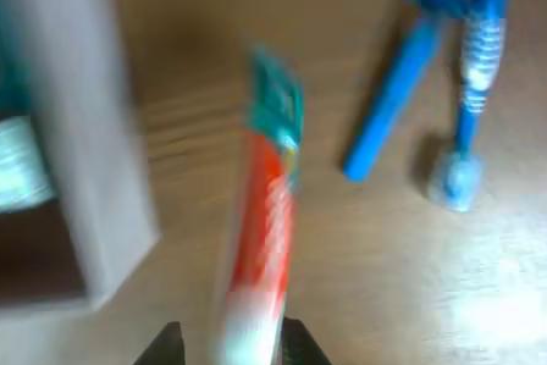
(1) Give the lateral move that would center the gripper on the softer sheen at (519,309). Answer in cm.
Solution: Close to 19.8 cm right.
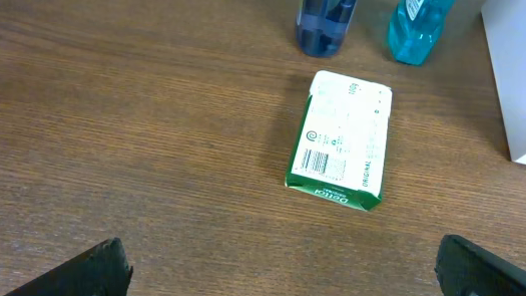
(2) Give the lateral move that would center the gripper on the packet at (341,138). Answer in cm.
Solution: Close to 3.4 cm right.
